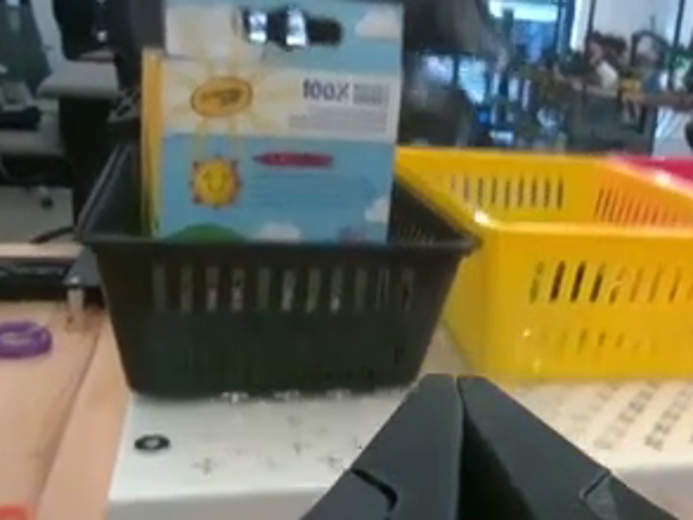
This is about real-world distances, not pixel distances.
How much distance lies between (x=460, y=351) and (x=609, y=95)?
15.212ft

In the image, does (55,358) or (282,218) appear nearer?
(282,218)

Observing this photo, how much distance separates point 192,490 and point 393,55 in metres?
0.134

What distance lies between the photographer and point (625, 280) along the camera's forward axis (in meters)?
0.237

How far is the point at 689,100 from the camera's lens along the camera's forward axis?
413.7 cm

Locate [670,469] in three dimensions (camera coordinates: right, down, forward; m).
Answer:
(0.091, 0.059, 0.209)

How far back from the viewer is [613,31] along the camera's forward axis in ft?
15.459

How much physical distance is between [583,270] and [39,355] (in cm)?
46.3

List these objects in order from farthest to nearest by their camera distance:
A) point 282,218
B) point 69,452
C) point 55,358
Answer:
point 55,358 → point 69,452 → point 282,218

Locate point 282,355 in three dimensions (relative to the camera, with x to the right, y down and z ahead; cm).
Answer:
(-1.8, 2.8, 22.5)

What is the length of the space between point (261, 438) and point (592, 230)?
0.115 m

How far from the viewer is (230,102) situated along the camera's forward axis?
0.696ft

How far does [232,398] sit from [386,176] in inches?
3.21

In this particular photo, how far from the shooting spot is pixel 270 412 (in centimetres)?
22.6

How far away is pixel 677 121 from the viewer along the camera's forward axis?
14.195 ft

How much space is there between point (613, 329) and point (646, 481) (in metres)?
0.054

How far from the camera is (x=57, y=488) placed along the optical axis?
0.420 m

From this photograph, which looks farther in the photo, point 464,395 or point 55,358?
point 55,358

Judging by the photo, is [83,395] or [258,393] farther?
[83,395]

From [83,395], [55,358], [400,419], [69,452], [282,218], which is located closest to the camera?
[400,419]

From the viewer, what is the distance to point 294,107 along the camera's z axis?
0.219 meters

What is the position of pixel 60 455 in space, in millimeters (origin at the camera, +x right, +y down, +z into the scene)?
(-165, 114, 452)

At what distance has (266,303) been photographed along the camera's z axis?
0.706ft
